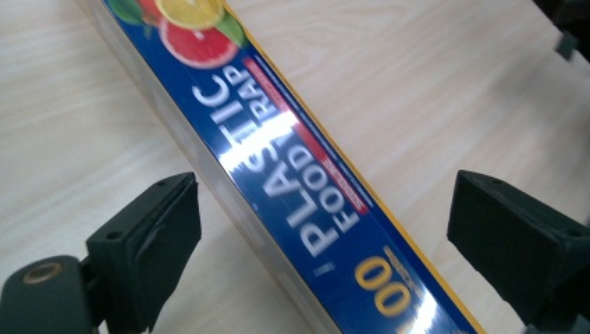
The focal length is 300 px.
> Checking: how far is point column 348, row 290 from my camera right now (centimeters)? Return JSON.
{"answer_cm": 11.6}
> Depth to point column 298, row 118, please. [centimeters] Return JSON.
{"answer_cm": 13.2}
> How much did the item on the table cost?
Can't tell from the photo
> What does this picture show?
A long blue box labelled as plastic food wrap, with fruit pictured on it, lies on a pale wood-look surface between two black gripper fingers.
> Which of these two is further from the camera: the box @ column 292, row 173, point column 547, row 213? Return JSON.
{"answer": "box @ column 292, row 173"}
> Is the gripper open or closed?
Open
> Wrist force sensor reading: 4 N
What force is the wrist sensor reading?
4 N
